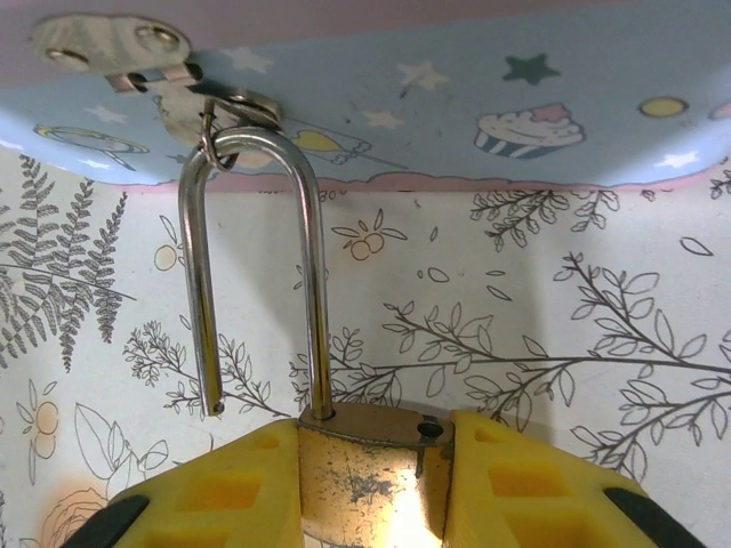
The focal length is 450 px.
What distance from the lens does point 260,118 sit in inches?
2.65

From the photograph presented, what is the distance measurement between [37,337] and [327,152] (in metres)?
0.131

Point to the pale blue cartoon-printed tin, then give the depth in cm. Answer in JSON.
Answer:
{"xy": [457, 103], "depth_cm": 6.1}

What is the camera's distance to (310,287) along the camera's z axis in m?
0.080

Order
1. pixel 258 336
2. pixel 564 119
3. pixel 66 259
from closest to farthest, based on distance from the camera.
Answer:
pixel 564 119
pixel 258 336
pixel 66 259

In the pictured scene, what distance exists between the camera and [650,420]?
0.083 metres

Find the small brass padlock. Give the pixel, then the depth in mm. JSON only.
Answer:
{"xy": [371, 485], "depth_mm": 77}

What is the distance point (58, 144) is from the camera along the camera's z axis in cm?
9.3

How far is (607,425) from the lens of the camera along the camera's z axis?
0.281 ft

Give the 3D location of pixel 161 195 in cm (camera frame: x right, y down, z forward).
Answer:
(-6.4, -2.4, 13.7)

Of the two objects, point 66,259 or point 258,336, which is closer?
point 258,336

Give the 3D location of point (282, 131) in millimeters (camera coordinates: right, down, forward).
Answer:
(-14, -24, 75)

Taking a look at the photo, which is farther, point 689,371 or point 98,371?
point 98,371

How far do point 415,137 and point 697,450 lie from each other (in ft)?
0.248

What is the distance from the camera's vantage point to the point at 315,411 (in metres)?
0.087

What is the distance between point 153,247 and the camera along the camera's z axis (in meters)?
0.136

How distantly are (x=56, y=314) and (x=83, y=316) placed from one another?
13mm

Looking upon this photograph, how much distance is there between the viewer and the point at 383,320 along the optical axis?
0.346ft

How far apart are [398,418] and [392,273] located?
3.4 centimetres

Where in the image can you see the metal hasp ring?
[207, 131]
